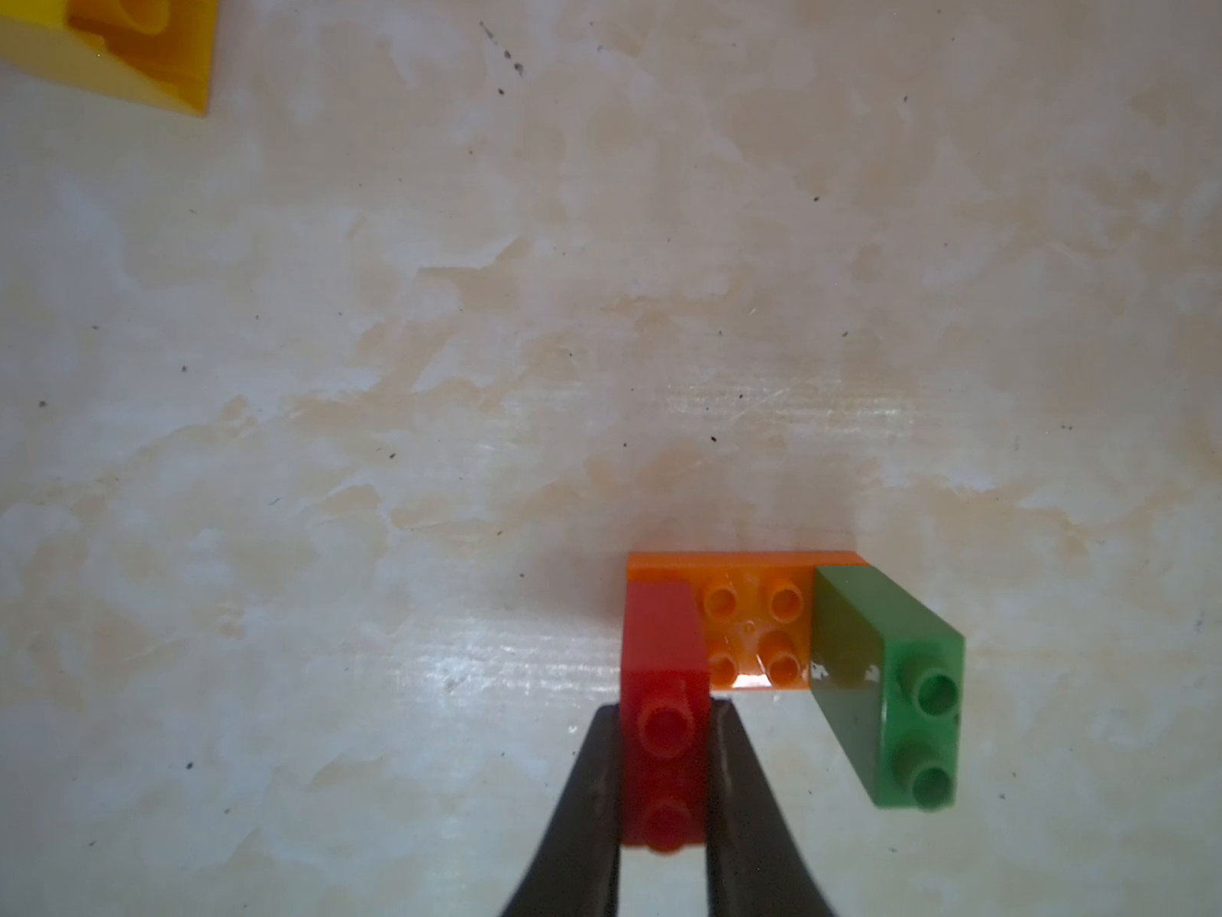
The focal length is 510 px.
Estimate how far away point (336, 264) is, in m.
0.13
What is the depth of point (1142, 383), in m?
0.15
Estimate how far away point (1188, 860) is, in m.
0.16
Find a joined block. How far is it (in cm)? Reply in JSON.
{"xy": [662, 660], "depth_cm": 8.0}
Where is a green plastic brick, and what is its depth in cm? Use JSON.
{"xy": [886, 647], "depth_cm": 9.5}
